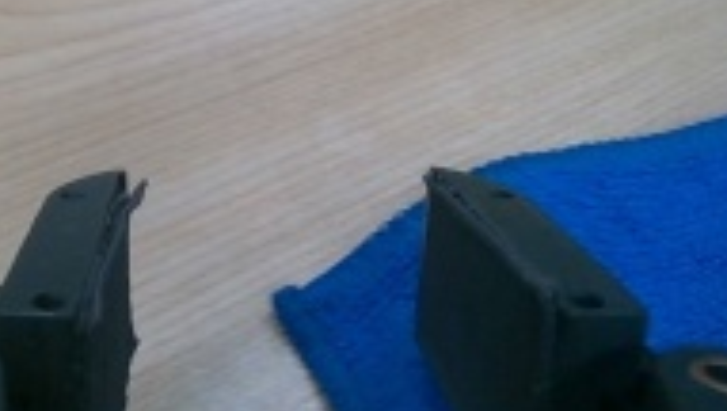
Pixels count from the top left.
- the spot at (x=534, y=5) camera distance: 18.0 cm
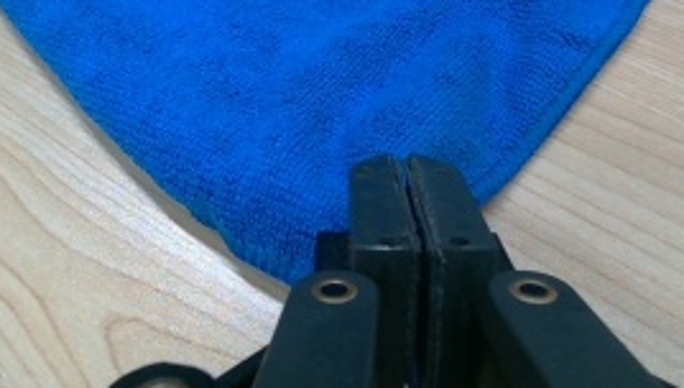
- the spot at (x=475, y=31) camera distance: 16.2 cm
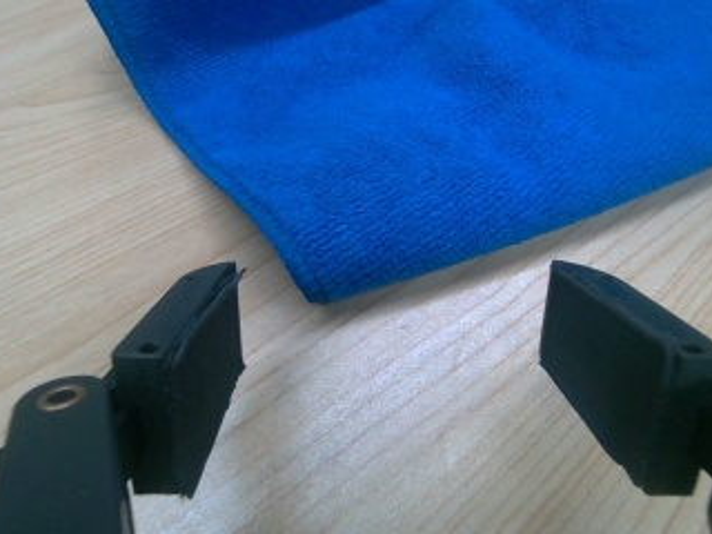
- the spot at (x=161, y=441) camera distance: 6.6 cm
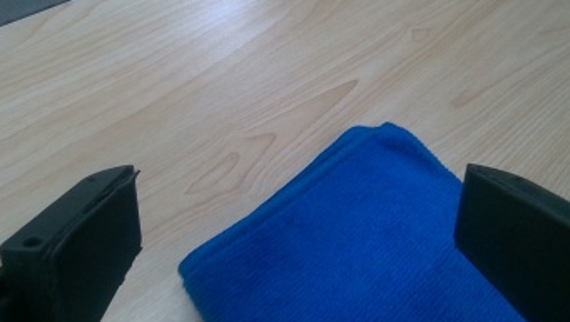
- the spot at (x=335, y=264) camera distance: 16.9 cm
